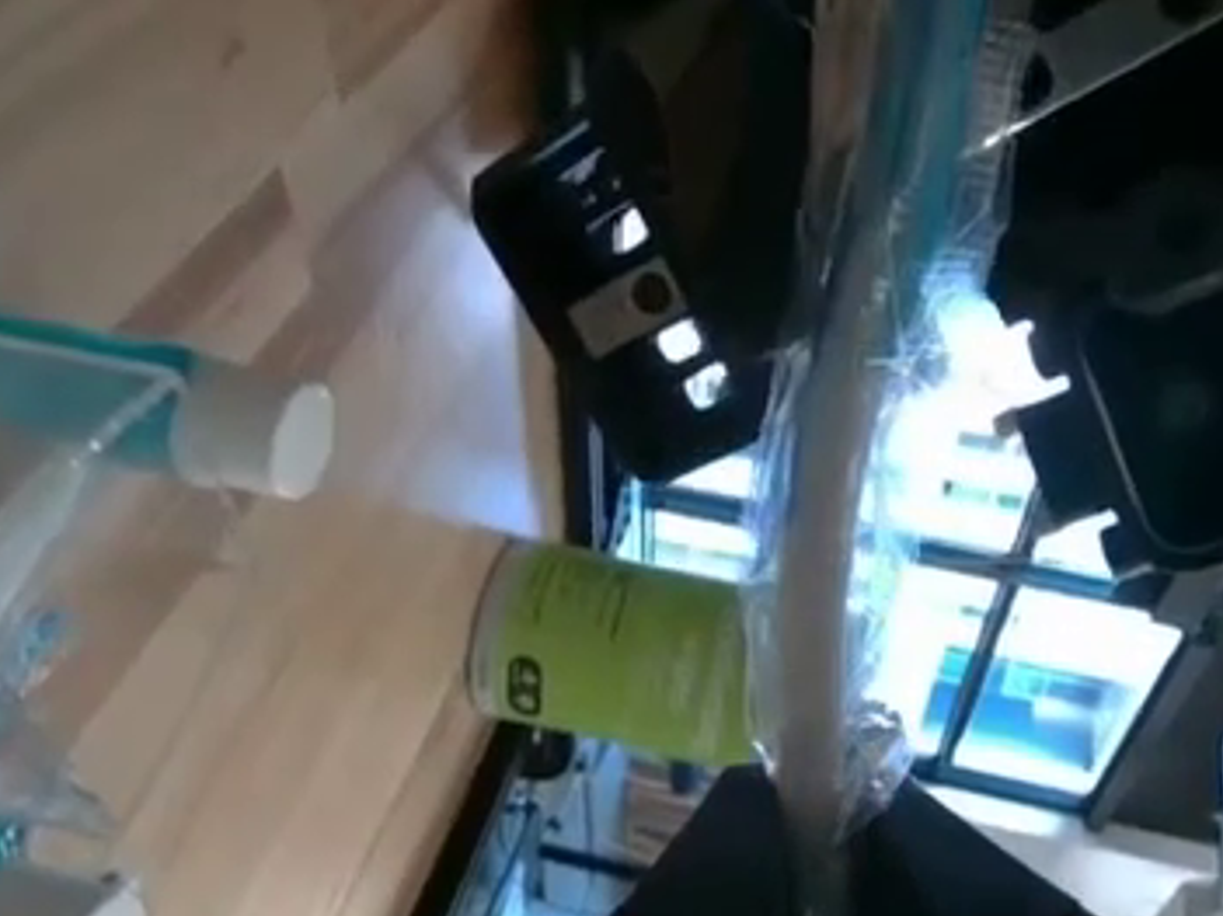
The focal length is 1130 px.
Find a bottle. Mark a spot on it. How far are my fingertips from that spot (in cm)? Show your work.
Where the fingertips would meet: at (824, 805), depth ≈ 10.9 cm
Bottle: at (231, 426), depth ≈ 19.8 cm
Ahead = object depth - fingertip depth = 19.8 - 10.9 = 8.9 cm
Right of the fingertips ≈ -9.5 cm
Down from the fingertips ≈ -5.1 cm
Distance = √(ahead² + right² + down²) = √(8.9² + (-9.5)² + (-5.1)²) = 14.0 cm
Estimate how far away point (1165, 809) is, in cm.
464.7
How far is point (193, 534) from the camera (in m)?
0.33
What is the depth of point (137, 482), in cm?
30.0
